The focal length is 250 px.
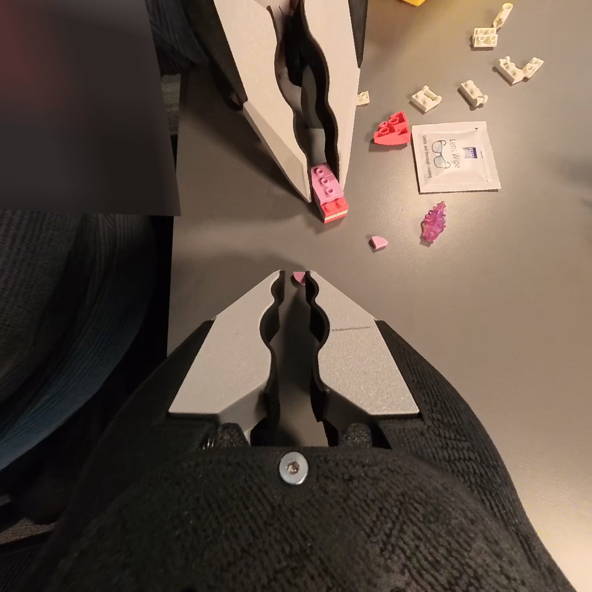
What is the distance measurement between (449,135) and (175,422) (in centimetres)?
22.9

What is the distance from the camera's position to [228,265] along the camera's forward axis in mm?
162

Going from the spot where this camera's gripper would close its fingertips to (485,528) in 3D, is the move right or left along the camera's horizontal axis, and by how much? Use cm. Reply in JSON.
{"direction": "right", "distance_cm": 3.3}

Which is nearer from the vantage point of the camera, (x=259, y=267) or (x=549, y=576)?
(x=549, y=576)

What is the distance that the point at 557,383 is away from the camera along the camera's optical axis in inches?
5.03

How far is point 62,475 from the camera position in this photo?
0.202 m

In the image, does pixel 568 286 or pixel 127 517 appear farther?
pixel 568 286

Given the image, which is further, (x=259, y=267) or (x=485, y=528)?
(x=259, y=267)

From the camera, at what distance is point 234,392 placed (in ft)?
0.227

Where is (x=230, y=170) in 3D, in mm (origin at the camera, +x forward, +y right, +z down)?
(184, -48, -93)

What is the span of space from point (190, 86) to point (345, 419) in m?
0.278

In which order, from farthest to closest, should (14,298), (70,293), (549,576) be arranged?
(70,293) → (14,298) → (549,576)

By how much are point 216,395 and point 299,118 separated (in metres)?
0.210

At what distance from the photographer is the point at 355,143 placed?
0.182 meters

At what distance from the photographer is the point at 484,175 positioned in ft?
0.539

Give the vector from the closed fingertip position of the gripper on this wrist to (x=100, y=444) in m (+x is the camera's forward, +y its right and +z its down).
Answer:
(-0.095, -0.045, 0.048)

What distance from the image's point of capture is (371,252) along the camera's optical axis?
6.17 inches

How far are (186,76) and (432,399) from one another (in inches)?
11.68

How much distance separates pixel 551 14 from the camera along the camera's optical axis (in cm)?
20.1

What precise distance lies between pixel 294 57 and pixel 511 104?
16.0 centimetres

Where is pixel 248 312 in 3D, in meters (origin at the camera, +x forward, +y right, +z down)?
(0.100, -0.019, 0.007)

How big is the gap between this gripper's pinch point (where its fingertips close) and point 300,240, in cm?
2.5

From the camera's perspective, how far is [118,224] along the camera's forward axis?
0.710ft

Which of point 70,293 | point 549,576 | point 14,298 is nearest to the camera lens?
point 549,576

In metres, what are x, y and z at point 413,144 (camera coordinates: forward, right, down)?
(0.177, 0.083, -0.108)

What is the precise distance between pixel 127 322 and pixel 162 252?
8.0cm

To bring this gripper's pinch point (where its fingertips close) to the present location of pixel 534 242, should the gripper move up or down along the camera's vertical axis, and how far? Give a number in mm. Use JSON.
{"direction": "up", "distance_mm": 19}
